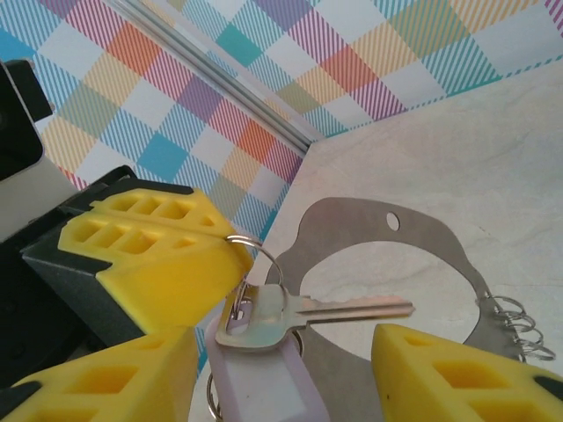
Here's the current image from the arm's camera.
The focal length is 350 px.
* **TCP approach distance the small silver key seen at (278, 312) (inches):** 0.4
